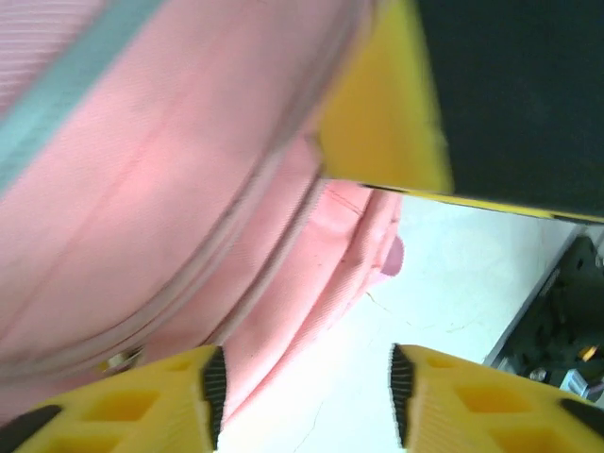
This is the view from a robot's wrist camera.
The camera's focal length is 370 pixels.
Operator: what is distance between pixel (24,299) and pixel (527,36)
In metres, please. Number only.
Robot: 0.115
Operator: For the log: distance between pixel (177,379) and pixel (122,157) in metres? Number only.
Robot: 0.061
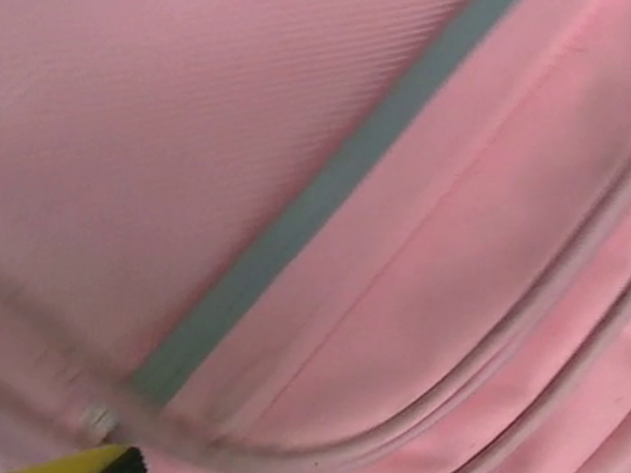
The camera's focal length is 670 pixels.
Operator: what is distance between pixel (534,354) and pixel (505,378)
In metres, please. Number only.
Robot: 0.010
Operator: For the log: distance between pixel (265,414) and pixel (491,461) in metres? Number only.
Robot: 0.065
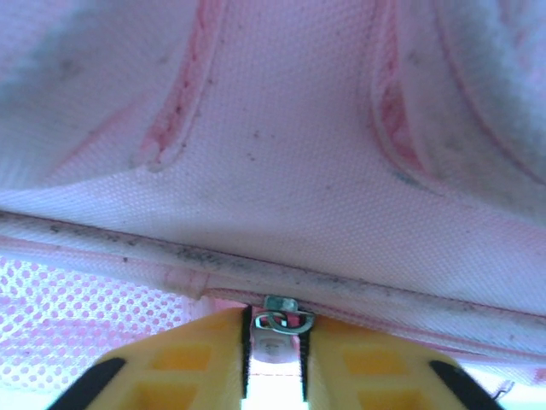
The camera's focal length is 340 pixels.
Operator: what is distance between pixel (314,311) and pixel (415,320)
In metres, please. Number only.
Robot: 0.023
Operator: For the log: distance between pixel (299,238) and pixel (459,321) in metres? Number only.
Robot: 0.043
